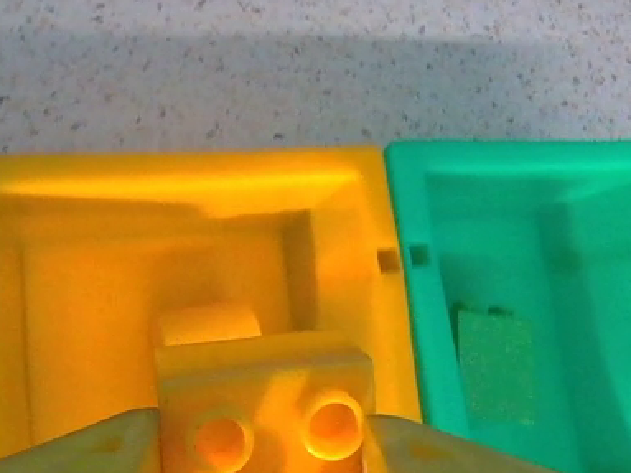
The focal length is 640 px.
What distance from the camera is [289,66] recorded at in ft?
0.903

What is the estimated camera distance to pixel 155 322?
8.78 inches

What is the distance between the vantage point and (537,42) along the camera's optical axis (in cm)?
32.4

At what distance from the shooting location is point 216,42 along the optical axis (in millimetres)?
266

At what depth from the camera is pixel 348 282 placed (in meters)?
0.201

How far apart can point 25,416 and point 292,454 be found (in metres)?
0.141

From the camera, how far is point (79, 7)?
9.80 inches

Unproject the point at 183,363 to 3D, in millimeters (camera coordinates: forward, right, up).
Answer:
(93, -19, -18)

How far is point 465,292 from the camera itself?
280 millimetres

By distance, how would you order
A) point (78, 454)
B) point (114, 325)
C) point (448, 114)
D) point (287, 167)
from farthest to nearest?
point (448, 114) → point (114, 325) → point (287, 167) → point (78, 454)

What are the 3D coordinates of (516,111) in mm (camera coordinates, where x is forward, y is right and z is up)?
(311, 94, 59)

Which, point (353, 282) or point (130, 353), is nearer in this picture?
point (353, 282)

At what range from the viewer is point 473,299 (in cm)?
28.1

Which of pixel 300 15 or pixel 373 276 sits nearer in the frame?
pixel 373 276

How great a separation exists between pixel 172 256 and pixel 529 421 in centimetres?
14.4

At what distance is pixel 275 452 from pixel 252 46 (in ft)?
0.700

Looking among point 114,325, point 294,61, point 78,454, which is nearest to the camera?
point 78,454

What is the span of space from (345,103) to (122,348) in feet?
0.457

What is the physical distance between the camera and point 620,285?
0.260 meters

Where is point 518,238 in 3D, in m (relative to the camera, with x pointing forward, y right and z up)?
(0.293, 0.089, 0.000)

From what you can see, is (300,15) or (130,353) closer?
(130,353)

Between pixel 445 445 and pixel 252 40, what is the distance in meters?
0.225

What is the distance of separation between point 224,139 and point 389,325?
0.377ft
